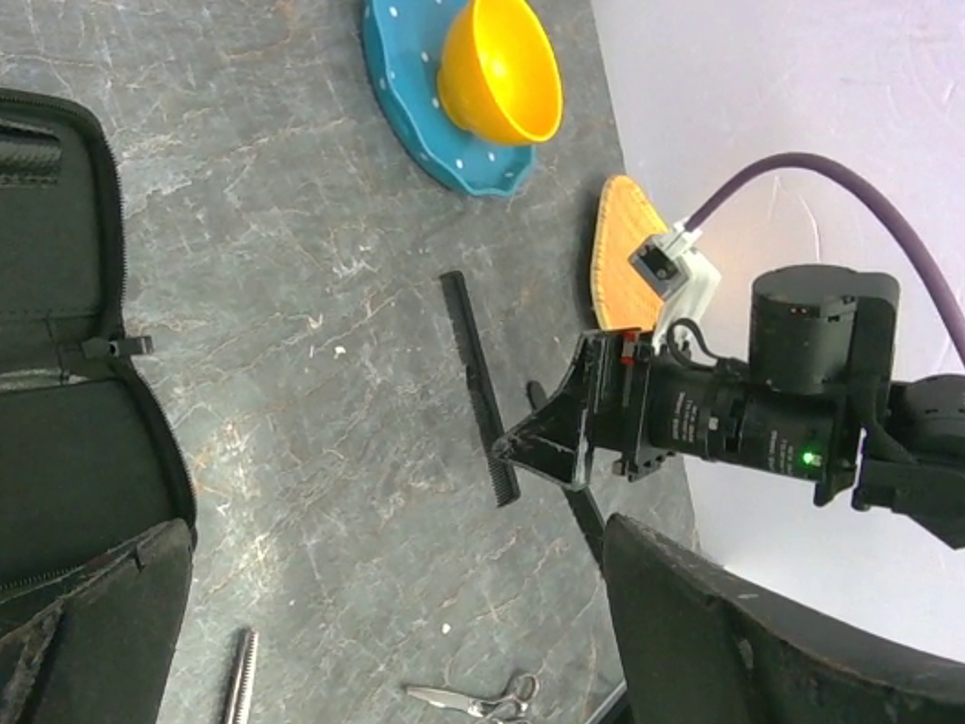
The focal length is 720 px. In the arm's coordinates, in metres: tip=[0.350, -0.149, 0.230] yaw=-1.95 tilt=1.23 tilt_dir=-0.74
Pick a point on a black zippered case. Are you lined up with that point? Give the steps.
Black zippered case: pixel (0, 498)
Where the gripper would land if lowered vertically: (30, 561)
Offset right in the picture ≈ -0.019 m
Offset up in the picture ≈ 0.024 m
Picture right, in the arm's axes = (cos(yaw), sin(yaw)) = (cos(-1.95), sin(-1.95)) = (-0.370, -0.929)
Picture up, in the arm's axes = (-sin(yaw), cos(yaw)) = (0.929, -0.370)
Move = offset right · picture right + offset up · picture up = -0.019 · (-0.370, -0.929) + 0.024 · (0.929, -0.370) = (0.029, 0.009) m
New position = tip + move = (0.350, -0.149) + (0.029, 0.009) = (0.379, -0.140) m
Length of the move = √(0.029² + 0.009²) = 0.030 m
Lined up (within 0.02 m)? 0.030 ≥ 0.02, so no
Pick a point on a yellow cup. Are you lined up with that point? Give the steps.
Yellow cup: pixel (479, 101)
Where the gripper would land if lowered vertically: (30, 561)
Offset right in the picture ≈ 0.245 m
Offset up in the picture ≈ 0.320 m
Picture right, in the arm's axes = (cos(yaw), sin(yaw)) = (cos(-1.95), sin(-1.95)) = (-0.370, -0.929)
Picture up, in the arm's axes = (-sin(yaw), cos(yaw)) = (0.929, -0.370)
Move = offset right · picture right + offset up · picture up = 0.245 · (-0.370, -0.929) + 0.320 · (0.929, -0.370) = (0.207, -0.346) m
New position = tip + move = (0.350, -0.149) + (0.207, -0.346) = (0.557, -0.495) m
Length of the move = √(0.207² + (-0.346)²) = 0.403 m
Lined up (within 0.02 m)? 0.403 ≥ 0.02, so no
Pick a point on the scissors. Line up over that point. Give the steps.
Scissors: pixel (505, 712)
Where the gripper would land if lowered vertically: (30, 561)
Offset right in the picture ≈ 0.345 m
Offset up in the picture ≈ -0.101 m
Picture right, in the arm's axes = (cos(yaw), sin(yaw)) = (cos(-1.95), sin(-1.95)) = (-0.370, -0.929)
Picture up, in the arm's axes = (-sin(yaw), cos(yaw)) = (0.929, -0.370)
Move = offset right · picture right + offset up · picture up = 0.345 · (-0.370, -0.929) + (-0.101) · (0.929, -0.370) = (-0.221, -0.283) m
New position = tip + move = (0.350, -0.149) + (-0.221, -0.283) = (0.129, -0.432) m
Length of the move = √((-0.221)² + (-0.283)²) = 0.359 m
Lined up before the move (within 0.02 m)? 0.359 ≥ 0.02, so no
